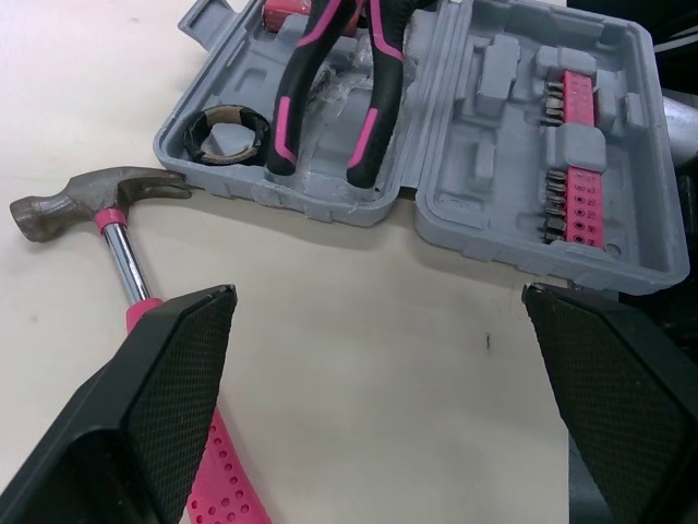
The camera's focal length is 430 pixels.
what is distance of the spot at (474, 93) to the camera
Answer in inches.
About 9.4 inches

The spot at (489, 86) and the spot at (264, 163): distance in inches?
About 5.2 inches

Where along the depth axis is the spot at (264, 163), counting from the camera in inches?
About 8.4 inches

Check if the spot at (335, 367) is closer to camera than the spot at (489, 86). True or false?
True

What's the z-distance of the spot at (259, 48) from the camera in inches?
About 9.9 inches

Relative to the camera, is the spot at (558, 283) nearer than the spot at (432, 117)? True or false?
True

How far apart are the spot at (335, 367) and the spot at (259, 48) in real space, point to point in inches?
About 7.6 inches

